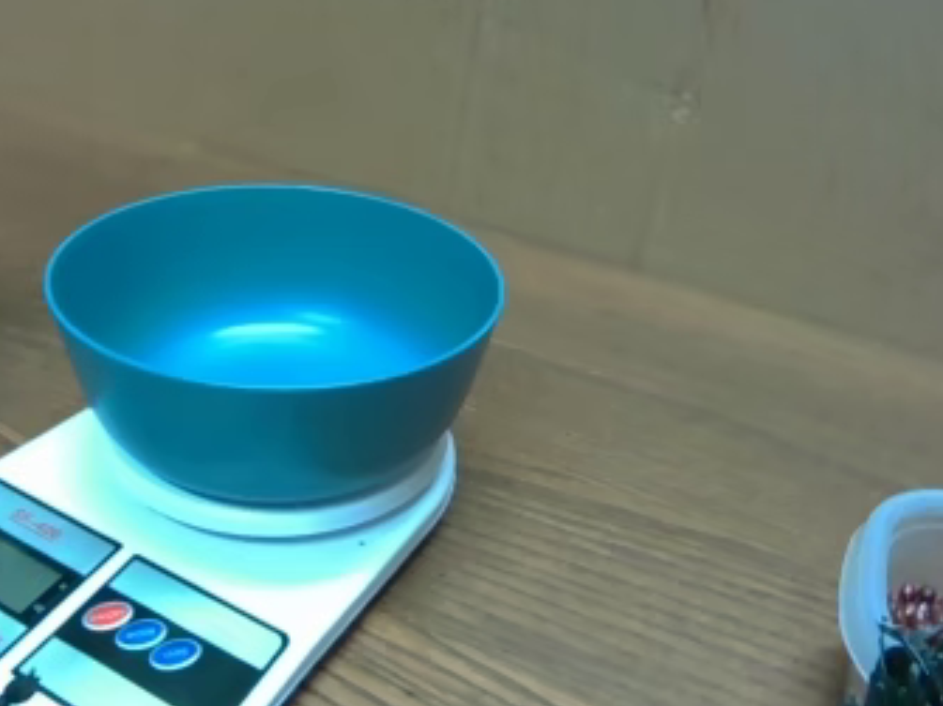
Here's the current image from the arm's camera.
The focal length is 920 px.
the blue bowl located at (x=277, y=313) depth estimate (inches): 16.5
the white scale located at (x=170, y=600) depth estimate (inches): 12.0
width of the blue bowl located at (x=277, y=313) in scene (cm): 13.5
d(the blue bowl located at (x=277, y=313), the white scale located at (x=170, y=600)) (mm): 154
